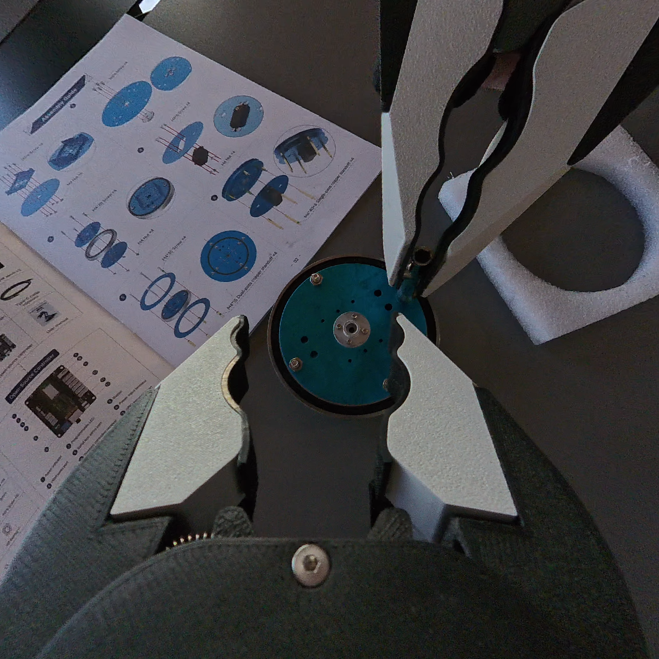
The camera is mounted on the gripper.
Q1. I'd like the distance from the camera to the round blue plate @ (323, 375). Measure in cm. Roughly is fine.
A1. 17

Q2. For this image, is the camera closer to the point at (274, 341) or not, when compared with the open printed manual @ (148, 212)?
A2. yes

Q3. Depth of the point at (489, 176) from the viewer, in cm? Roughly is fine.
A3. 11

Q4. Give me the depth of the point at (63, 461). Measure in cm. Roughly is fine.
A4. 18

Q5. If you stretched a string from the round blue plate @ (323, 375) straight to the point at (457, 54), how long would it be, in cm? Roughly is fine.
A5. 13

